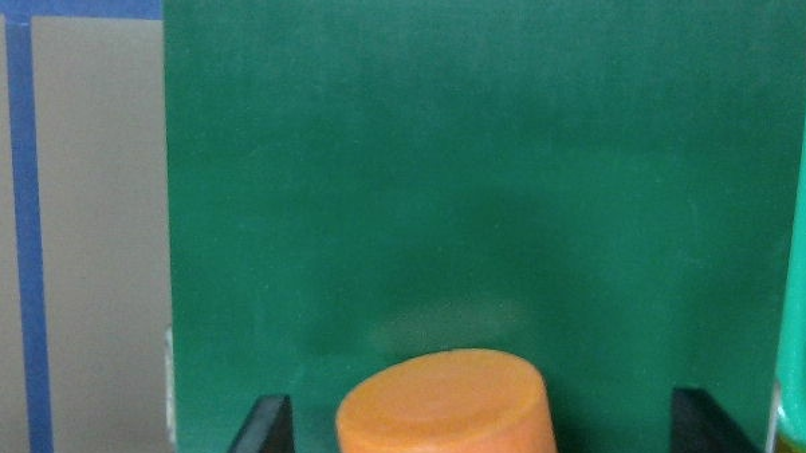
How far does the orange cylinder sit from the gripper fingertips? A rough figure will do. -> 0.04 meters
